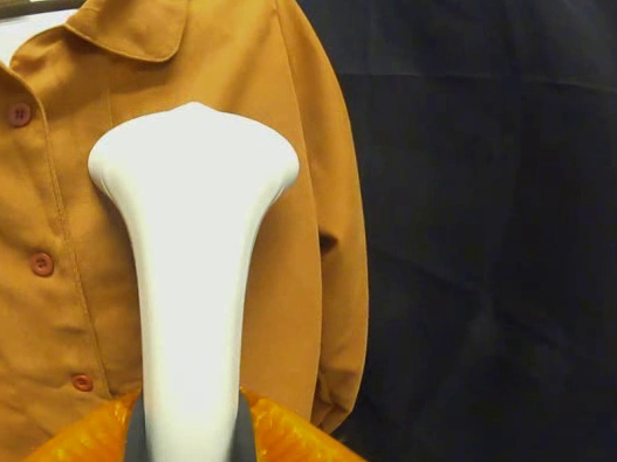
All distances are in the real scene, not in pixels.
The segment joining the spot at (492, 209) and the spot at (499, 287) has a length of 5.4 inches.
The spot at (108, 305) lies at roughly 7.5 inches from the camera.
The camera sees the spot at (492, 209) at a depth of 22.7 inches.
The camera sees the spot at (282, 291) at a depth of 9.9 inches.
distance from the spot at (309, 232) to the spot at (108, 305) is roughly 5.5 inches
